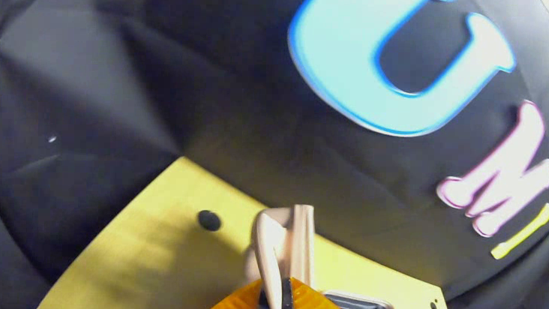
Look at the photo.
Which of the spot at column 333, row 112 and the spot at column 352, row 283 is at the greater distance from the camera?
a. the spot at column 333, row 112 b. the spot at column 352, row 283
b
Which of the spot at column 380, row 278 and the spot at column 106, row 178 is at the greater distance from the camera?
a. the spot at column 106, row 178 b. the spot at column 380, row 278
b
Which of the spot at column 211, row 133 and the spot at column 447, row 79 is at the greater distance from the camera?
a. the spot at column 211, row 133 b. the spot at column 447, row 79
a
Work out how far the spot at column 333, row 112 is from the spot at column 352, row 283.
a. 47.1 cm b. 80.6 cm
a
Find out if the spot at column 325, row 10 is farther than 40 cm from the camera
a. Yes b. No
b
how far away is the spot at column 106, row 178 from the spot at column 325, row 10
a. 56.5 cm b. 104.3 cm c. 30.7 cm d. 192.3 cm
a
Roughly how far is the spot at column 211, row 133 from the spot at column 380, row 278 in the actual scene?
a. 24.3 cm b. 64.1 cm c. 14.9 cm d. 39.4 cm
b
